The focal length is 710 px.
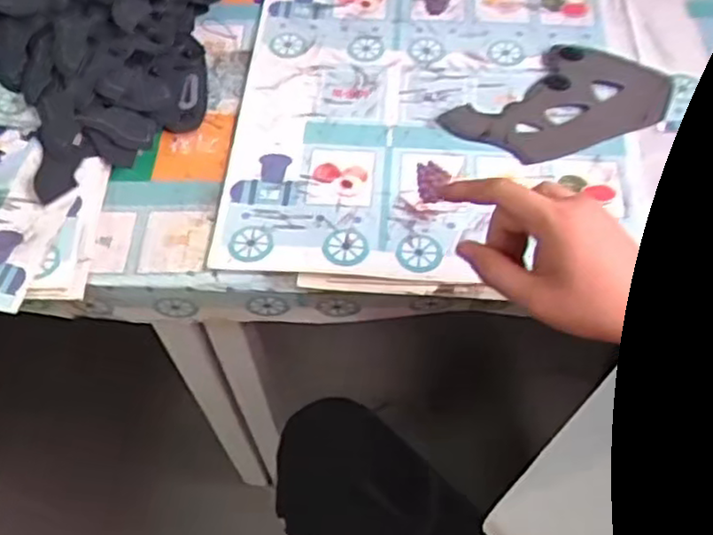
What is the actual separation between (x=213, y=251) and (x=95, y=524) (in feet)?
2.445

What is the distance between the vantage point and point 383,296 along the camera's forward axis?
614mm

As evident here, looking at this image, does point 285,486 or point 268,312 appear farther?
point 285,486

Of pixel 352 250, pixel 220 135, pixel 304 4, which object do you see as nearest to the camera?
pixel 352 250

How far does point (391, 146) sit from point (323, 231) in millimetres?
118

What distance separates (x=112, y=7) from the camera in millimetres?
695

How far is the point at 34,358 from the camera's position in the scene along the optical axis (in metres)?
1.231

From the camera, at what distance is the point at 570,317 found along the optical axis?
17.34 inches

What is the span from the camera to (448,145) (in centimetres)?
67.6

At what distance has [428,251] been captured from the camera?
24.20 inches

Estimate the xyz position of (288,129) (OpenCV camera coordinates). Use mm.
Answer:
(-66, -133, 684)

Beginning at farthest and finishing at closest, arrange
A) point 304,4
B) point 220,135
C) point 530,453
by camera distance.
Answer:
point 530,453 → point 304,4 → point 220,135

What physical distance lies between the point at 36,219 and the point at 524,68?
1.624ft

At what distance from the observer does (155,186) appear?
657 mm

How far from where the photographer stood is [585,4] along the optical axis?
30.44 inches

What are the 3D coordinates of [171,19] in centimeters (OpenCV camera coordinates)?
(-18.6, -24.8, 70.7)

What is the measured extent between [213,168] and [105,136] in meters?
0.109

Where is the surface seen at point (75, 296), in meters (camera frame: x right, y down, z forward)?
(-0.241, 0.025, 0.605)

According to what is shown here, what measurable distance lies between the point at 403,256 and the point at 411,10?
0.307m

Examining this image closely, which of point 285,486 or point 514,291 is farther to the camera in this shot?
point 285,486

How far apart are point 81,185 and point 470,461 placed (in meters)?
0.783

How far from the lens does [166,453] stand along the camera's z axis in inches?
46.34

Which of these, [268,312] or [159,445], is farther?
[159,445]
